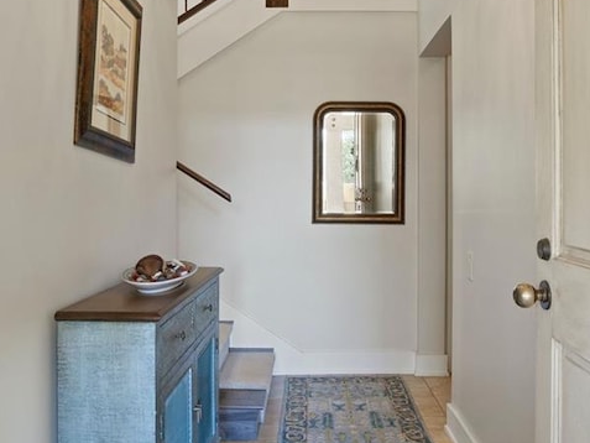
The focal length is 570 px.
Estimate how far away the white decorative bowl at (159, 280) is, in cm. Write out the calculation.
Endpoints: (123, 276), (194, 274)
Actual span ≈ 24.9 cm
Apparent span = √((194 − 123)² + (276 − 274)²) = 71 px
Distance from the camera = focal length × actual span / apparent span = 570 × 24.9 / 71 = 199.9 cm
